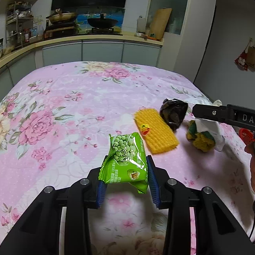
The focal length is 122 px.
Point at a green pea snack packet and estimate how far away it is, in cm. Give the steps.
Location: (126, 159)
Opposite edges: (108, 154), (147, 165)
Apparent size = sqrt((147 - 108)^2 + (165 - 154)^2) = 41 px
Actual size: about 3.3 cm
Distance from the camera = focal length * actual size / apparent size = 122 * 3.3 / 41 = 9.8 cm
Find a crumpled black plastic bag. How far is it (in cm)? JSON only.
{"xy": [174, 114], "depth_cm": 18.8}
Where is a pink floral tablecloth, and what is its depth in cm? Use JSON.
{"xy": [52, 109], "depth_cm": 20.5}
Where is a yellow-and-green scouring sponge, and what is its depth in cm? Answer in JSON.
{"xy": [202, 139], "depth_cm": 16.3}
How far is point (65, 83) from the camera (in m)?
0.273
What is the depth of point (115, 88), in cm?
28.2
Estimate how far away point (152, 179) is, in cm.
8.0
